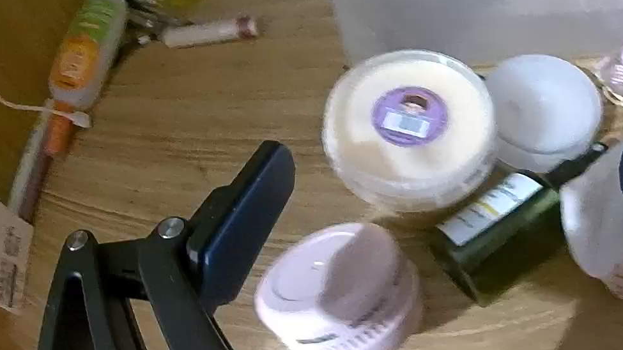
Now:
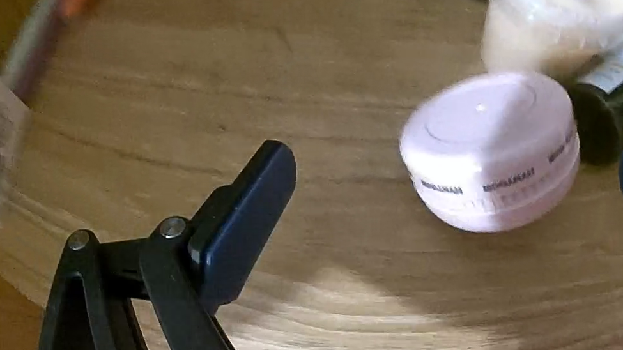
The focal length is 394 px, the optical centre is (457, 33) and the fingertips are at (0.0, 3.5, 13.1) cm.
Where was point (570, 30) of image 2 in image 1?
[389, 196]
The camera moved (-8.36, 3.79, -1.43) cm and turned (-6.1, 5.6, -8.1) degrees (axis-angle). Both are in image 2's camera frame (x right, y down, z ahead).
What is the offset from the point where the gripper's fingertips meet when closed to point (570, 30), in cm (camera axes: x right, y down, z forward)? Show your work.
In image 1: (389, 196)
Lens distortion: large, but it has little effect on this depth
Corrected for the turn = (389, 196) rotated by (6.1, -5.6, 8.1) degrees = (333, 139)
Disparity in x = 333 - 570 = -237 px
Pixels from centre = 333 - 457 = -124 px
Depth = (focal length * move right - pixels from centre * move ahead) / disparity = (394 * (-8.36) - (-124) * (-1.43)) / (-237) = (-3293.84 - 177.32) / (-237) = -3471.16 / (-237) = 14.6 cm
Right of the camera = (x - centre x) * depth / focal length = (570 - 457) * 14.6 / 394 = 4.2 cm
Down from the camera = (y - centre y) * depth / focal length = (30 - 33) * 14.6 / 394 = -0.1 cm
Offset = (right, down, depth) - fingertips = (4.2, -0.1, 14.6) - (0.0, 3.5, 13.1) = (4.2, -3.6, 1.5) cm
Between the fingers? no
